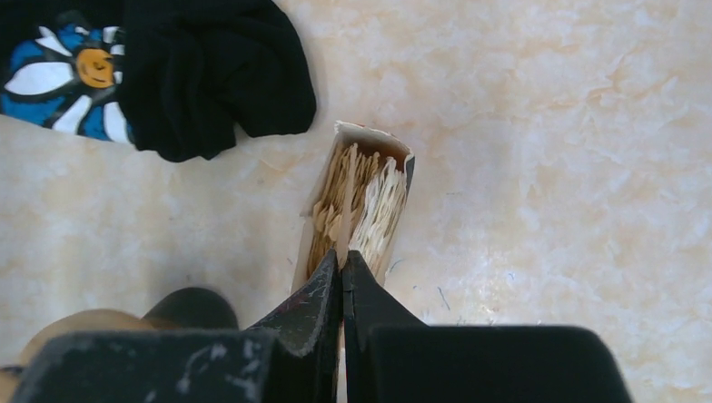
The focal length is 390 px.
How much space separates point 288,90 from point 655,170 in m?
0.343

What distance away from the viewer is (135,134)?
1.052 feet

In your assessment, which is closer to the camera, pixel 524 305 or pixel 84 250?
pixel 524 305

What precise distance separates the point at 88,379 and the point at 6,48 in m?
0.497

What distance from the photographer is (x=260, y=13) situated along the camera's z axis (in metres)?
0.361

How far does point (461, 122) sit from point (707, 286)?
0.269m

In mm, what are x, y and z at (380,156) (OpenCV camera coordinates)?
(17, -30, 264)

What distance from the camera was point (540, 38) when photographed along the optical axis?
0.364 metres

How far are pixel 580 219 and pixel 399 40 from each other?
0.240 meters

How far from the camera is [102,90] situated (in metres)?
0.373

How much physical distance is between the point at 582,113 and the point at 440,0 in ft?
0.558

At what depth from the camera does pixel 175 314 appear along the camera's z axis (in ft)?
1.170

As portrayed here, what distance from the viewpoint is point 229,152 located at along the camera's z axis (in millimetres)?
391

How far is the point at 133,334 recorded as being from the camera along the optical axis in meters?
0.033

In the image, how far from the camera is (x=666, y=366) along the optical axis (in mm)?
358

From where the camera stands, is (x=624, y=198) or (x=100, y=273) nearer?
(x=624, y=198)

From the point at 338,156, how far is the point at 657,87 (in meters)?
0.313

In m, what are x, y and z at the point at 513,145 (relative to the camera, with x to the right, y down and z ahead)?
(0.148, -0.052, 0.368)

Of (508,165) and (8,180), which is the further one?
(8,180)

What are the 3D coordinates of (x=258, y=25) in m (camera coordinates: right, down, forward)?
(-0.087, -0.156, 0.348)

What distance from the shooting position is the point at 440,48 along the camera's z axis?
372 millimetres
